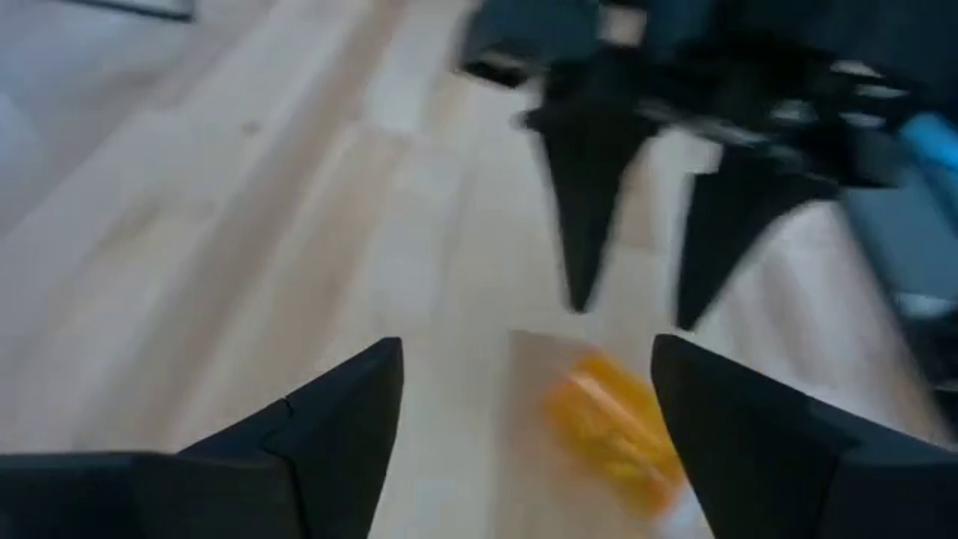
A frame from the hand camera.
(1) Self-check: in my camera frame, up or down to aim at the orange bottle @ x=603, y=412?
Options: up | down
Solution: down
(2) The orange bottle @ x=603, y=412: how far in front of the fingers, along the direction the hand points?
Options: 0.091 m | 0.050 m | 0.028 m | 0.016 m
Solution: 0.091 m
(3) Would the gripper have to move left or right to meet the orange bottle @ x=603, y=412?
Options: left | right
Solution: right
